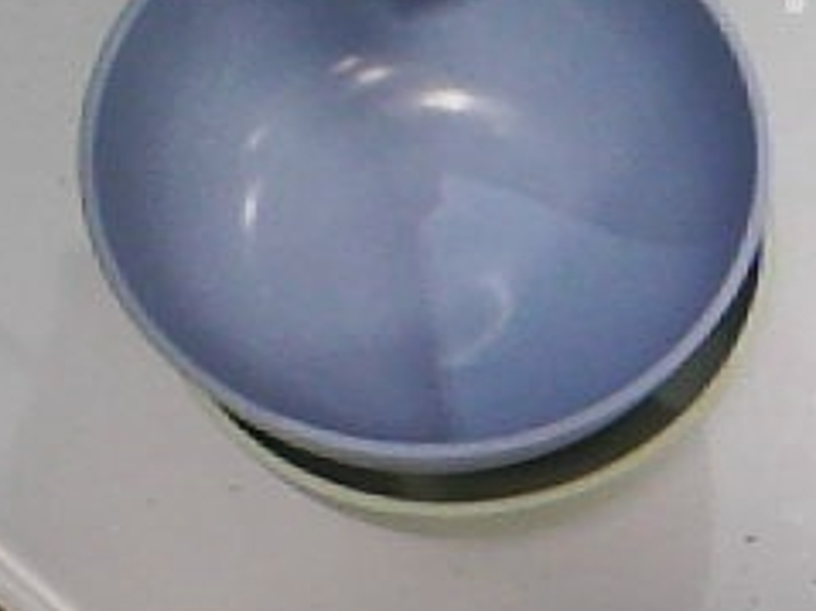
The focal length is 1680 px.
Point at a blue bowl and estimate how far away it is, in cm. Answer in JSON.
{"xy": [428, 226], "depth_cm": 39.3}
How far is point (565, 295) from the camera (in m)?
0.383
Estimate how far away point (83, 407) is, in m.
0.410
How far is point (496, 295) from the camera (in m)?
0.388
